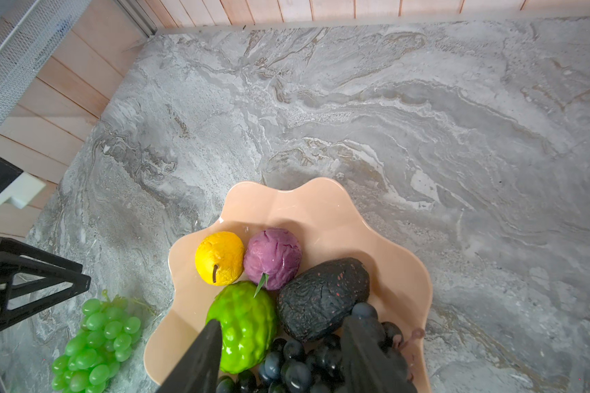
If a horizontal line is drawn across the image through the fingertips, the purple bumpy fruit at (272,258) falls above it.
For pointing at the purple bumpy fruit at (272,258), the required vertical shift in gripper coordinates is down.
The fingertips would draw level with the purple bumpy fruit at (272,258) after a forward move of 100 mm.
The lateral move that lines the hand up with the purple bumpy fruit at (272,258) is 4 mm to the left.
